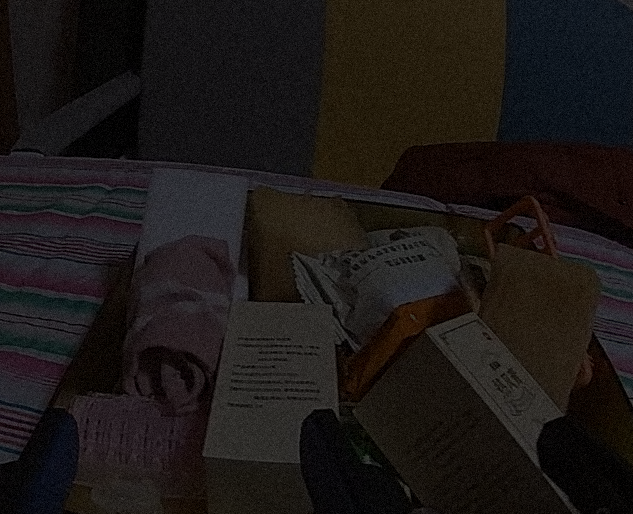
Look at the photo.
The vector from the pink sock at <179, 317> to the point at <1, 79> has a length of 1.331 metres.
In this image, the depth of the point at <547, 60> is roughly 0.951 metres.
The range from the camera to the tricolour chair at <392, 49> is 0.948 metres.
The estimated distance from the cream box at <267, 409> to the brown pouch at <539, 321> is 0.124 metres.
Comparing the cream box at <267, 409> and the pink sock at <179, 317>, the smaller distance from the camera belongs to the cream box.
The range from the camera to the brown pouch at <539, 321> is 0.211 metres.
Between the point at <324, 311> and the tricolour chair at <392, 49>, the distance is 0.845 metres.
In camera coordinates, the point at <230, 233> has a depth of 0.280 metres.
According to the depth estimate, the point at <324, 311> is 0.236 metres from the camera.
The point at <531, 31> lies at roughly 0.938 metres from the camera.
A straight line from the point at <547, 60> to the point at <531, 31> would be 0.066 metres long.
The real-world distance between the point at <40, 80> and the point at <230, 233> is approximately 1.305 metres.
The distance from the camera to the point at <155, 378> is 0.203 metres.
